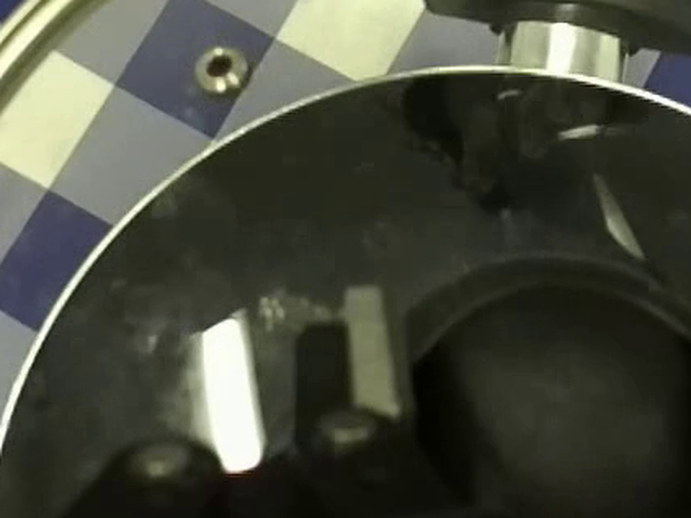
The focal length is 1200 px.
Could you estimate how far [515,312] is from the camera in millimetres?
163

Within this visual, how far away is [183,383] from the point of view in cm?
21.2

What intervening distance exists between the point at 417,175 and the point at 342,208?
0.015m

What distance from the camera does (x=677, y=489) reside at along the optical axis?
153 millimetres

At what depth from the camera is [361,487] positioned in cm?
11.6

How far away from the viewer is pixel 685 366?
160 millimetres

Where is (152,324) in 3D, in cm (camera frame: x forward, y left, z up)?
(21.5, 3.5, -1.2)

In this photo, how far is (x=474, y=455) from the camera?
154 mm

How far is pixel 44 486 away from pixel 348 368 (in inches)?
3.45

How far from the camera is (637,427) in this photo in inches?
6.07

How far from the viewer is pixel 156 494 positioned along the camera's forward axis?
0.371ft

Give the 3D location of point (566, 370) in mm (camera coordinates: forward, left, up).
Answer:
(157, -29, -14)

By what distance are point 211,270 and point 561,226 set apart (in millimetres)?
63

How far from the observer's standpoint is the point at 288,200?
21.9cm

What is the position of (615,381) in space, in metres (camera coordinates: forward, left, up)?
(0.157, -0.035, -0.016)
